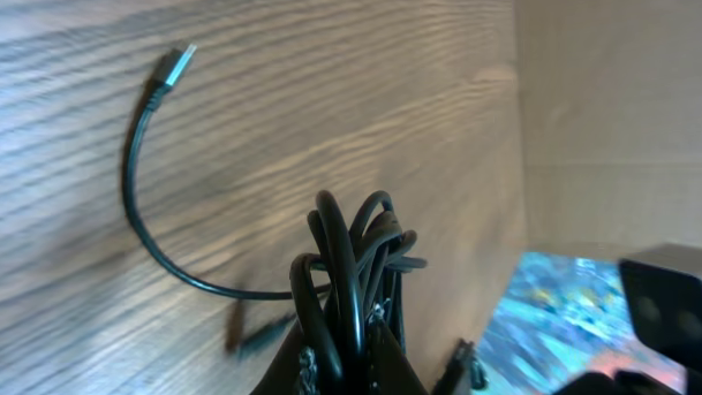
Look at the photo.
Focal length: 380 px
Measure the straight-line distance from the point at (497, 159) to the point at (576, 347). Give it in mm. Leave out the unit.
602
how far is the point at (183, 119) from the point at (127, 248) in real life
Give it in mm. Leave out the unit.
77
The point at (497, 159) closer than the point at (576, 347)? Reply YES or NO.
YES
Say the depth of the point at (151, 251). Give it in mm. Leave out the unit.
200
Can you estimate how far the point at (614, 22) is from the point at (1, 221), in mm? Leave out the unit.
838
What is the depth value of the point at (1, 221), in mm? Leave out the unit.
153
